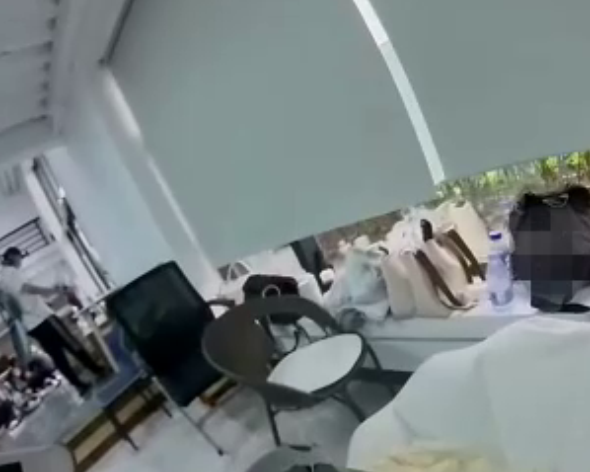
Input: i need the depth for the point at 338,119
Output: Approximately 1.13m.
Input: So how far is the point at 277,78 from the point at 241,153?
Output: Approximately 0.42m.
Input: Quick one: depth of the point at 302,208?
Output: Approximately 1.40m.
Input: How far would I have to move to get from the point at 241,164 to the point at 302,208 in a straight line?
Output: Approximately 0.41m.
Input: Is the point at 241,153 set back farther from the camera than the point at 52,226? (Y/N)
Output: N.
